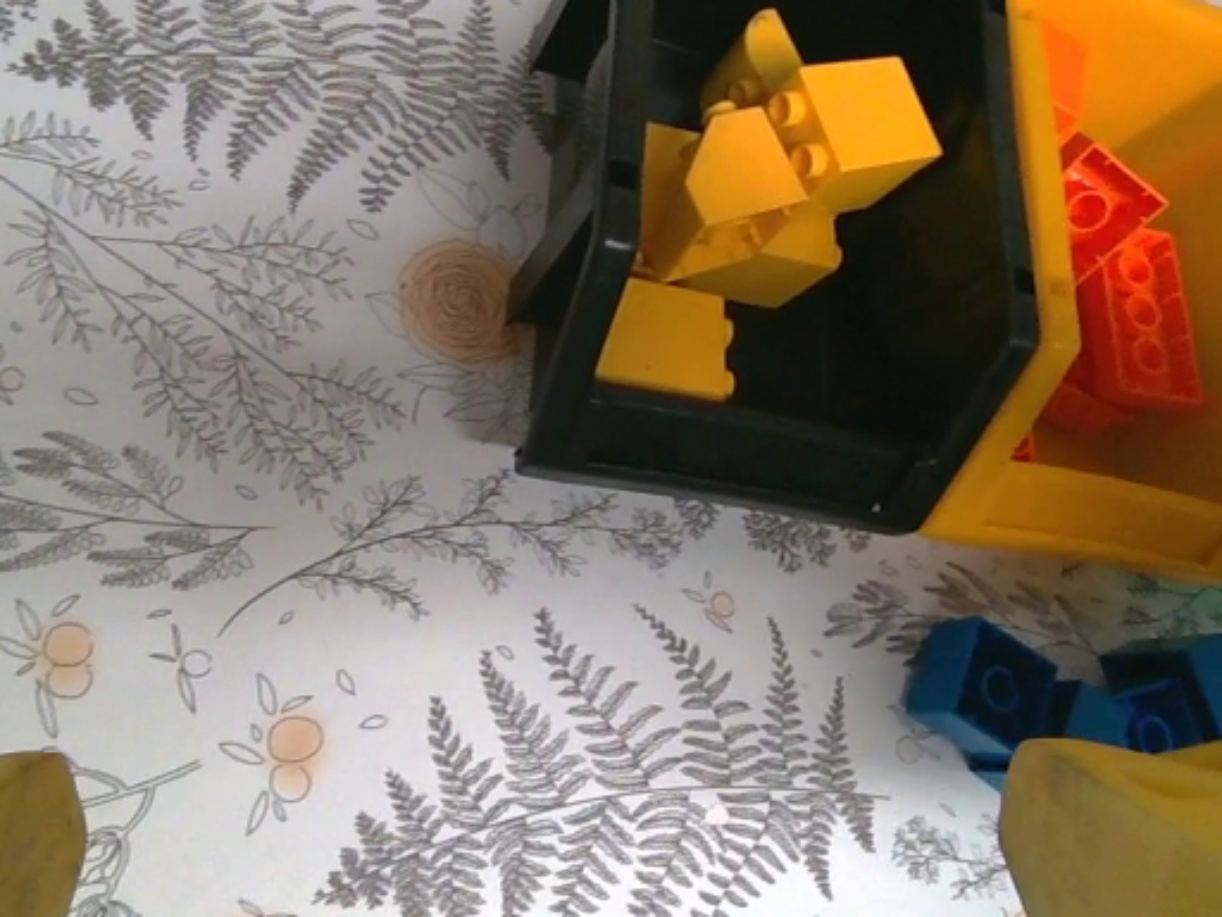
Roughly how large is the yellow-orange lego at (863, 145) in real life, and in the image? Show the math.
Actual size ≈ 4.0 cm
Endpoints: (823, 65), (886, 191)
Size in pixels = √((886 − 823)² + (191 − 65)²) = 141 px
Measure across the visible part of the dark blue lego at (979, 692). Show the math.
Actual size ≈ 3.6 cm
Endpoints: (949, 740), (1015, 638)
Size in pixels = √((1015 − 949)² + (740 − 638)²) = 121 px
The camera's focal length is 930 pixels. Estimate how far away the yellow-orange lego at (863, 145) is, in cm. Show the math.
Distance = focal length × actual size ÷ size in pixels = 930 × 4.0 ÷ 141 = 26.4 cm
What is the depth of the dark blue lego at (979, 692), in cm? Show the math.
Distance = focal length × actual size ÷ size in pixels = 930 × 3.6 ÷ 121 = 27.7 cm
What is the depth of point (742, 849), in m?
0.254
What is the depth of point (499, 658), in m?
0.248
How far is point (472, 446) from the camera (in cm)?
26.2
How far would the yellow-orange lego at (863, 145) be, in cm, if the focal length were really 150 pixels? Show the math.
Distance = focal length × actual size ÷ size in pixels = 150 × 4.0 ÷ 141 = 4.3 cm
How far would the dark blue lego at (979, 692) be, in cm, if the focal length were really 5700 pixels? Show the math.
Distance = focal length × actual size ÷ size in pixels = 5700 × 3.6 ÷ 121 = 169.6 cm
